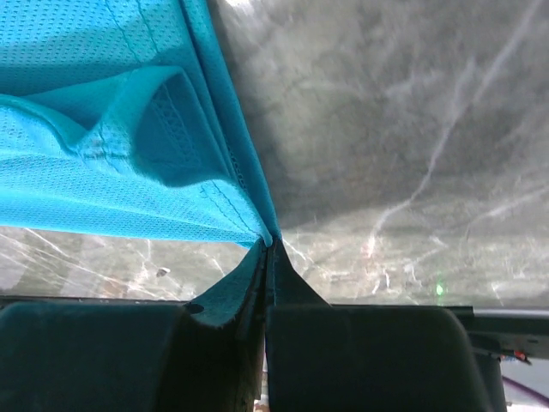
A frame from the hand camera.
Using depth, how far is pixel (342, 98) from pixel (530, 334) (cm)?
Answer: About 21.0 cm, straight-line.
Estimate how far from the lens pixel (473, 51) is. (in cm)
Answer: About 7.2 cm.
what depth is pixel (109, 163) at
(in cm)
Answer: Looks like 9.3 cm.
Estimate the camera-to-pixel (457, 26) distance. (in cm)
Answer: Close to 6.8 cm.
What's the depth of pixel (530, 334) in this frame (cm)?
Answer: Its depth is about 20.5 cm.
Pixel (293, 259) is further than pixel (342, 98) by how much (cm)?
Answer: Around 9.9 cm deeper.
